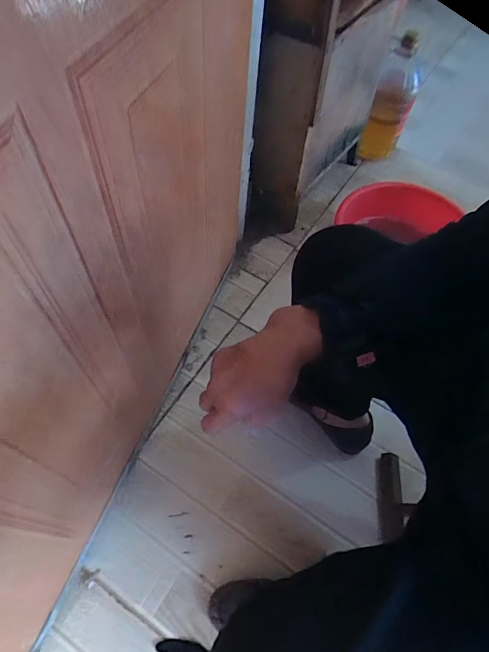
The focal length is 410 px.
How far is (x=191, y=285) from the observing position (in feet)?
2.870

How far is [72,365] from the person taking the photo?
46.2cm

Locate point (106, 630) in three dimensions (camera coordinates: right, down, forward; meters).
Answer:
(-0.238, 0.527, 0.709)

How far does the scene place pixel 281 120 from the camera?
2.900 feet

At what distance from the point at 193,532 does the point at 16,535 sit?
394 mm

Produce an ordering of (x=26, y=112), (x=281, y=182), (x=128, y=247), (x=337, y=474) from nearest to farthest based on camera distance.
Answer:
(x=26, y=112) → (x=128, y=247) → (x=337, y=474) → (x=281, y=182)

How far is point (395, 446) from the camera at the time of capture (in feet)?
2.878

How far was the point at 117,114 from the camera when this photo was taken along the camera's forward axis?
38.3 cm

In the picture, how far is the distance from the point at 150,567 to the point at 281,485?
289mm

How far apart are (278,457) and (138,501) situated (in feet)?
0.973

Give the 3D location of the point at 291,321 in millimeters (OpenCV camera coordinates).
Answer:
(51, -5, 448)

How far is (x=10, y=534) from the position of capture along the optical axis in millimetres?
456

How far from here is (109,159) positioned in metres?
0.395

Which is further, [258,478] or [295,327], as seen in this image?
[258,478]

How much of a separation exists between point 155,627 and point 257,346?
593mm

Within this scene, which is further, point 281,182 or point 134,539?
point 281,182

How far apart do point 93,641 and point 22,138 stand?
0.795m

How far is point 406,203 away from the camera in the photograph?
1.149 meters

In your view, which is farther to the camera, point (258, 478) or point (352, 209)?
point (352, 209)

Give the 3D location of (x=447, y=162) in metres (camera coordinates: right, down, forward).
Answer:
(0.718, -0.579, 1.449)

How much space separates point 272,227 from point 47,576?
3.005 ft

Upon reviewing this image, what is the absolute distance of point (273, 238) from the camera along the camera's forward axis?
45.86 inches

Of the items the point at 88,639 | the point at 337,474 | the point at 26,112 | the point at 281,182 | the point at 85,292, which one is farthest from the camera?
the point at 281,182
